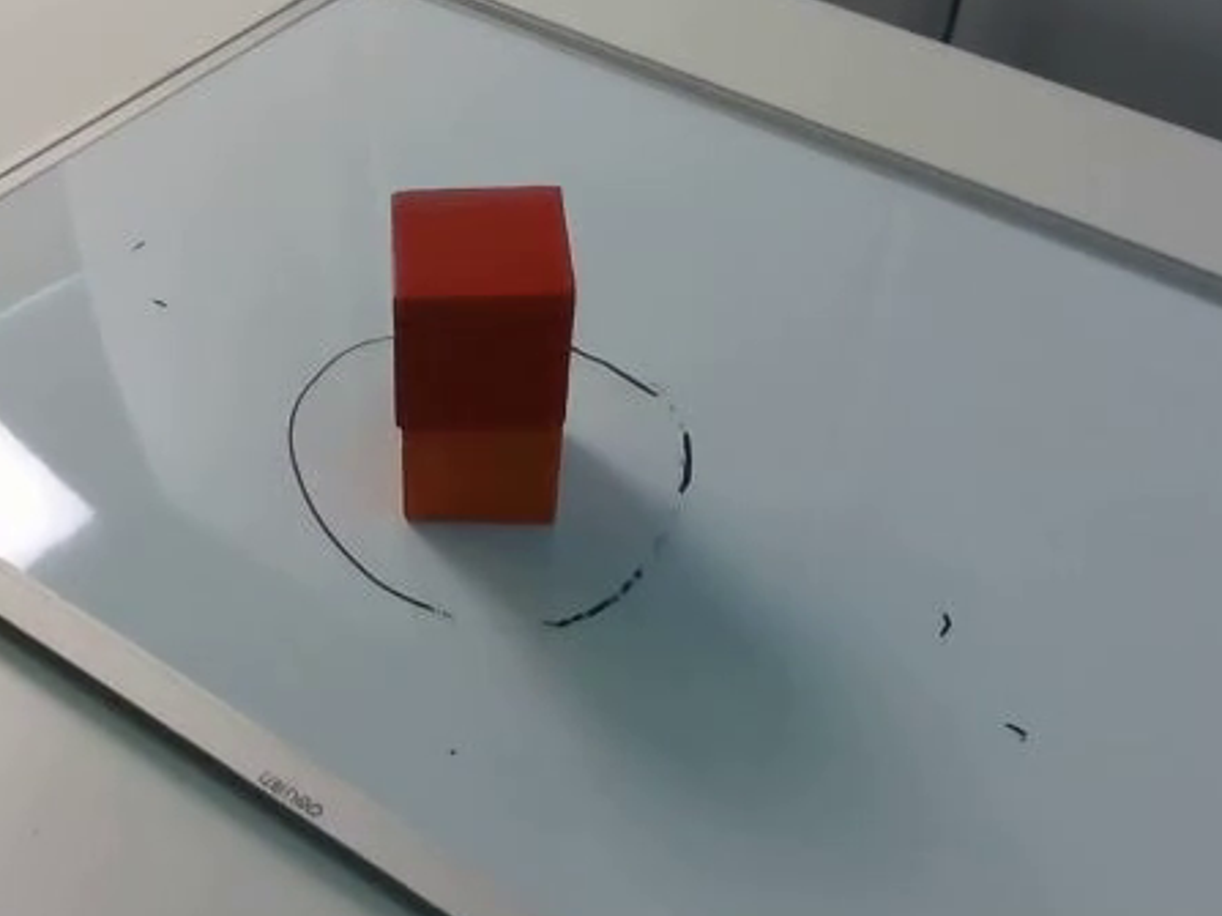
How broad is the orange cube located at [482, 474]?
A. 47 millimetres
B. 72 millimetres
Answer:
A
I want the one farther from the camera, the red cube located at [482, 304] or the whiteboard.
A. the red cube
B. the whiteboard
Answer:
B
Distance of the red cube located at [482, 304] relative to the hand-drawn black circle located at [356, 520]?
A. 104 millimetres
B. 153 millimetres
C. 70 millimetres
Answer:
A
How wide does the hand have to open to take the red cube located at [482, 304]?
A. 24 millimetres
B. 48 millimetres
C. 97 millimetres
D. 196 millimetres
Answer:
B
